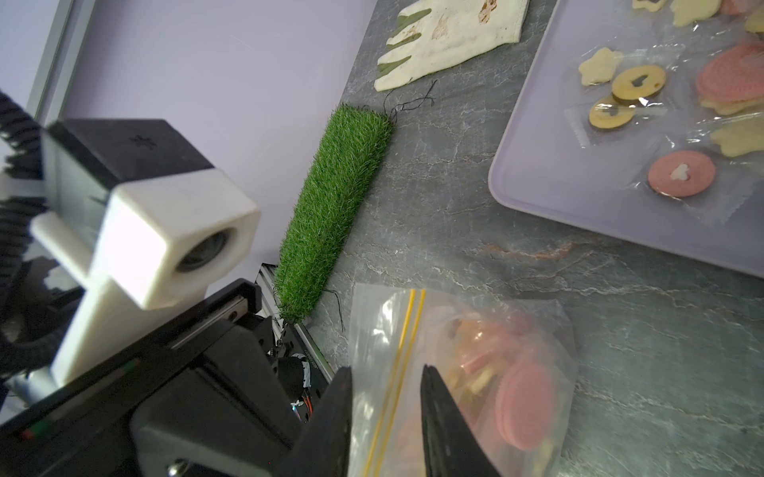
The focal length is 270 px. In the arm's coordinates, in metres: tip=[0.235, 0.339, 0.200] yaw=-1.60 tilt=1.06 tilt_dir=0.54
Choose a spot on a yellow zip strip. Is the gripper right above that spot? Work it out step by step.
Yellow zip strip: at (412, 293)
Going straight down, the gripper lands at: (542, 360)
Offset right in the picture ≈ 0.008 m (as if seen from straight overhead; perspective puts the point's pixel left of the landing spot)
Offset up in the picture ≈ 0.030 m
Picture right, in the arm's axes = (cos(yaw), sin(yaw)) = (cos(-1.60), sin(-1.60)) = (-0.029, -1.000)
Picture up, in the arm's axes = (-sin(yaw), cos(yaw)) = (1.000, -0.029)
Move = offset right × picture right + offset up × picture up = 0.008 × (-0.029, -1.000) + 0.030 × (1.000, -0.029) = (0.030, -0.009) m
Goal = tip + move = (0.235, 0.339) + (0.030, -0.009) = (0.265, 0.330) m
Distance to move = √(0.030² + (-0.009)²) = 0.031 m
Lined up (within 0.02 m)? 0.031 ≥ 0.02, so no
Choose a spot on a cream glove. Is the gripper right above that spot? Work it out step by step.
Cream glove: at (447, 32)
Going straight down, the gripper lands at: (542, 360)
Offset right in the picture ≈ -0.044 m
Offset up in the picture ≈ 0.397 m
Picture right, in the arm's axes = (cos(yaw), sin(yaw)) = (cos(-1.60), sin(-1.60)) = (-0.029, -1.000)
Picture up, in the arm's axes = (-sin(yaw), cos(yaw)) = (1.000, -0.029)
Move = offset right × picture right + offset up × picture up = -0.044 × (-0.029, -1.000) + 0.397 × (1.000, -0.029) = (0.398, 0.032) m
Goal = tip + move = (0.235, 0.339) + (0.398, 0.032) = (0.633, 0.371) m
Distance to move = √(0.398² + 0.032²) = 0.399 m
Lined up (within 0.02 m)? 0.399 ≥ 0.02, so no
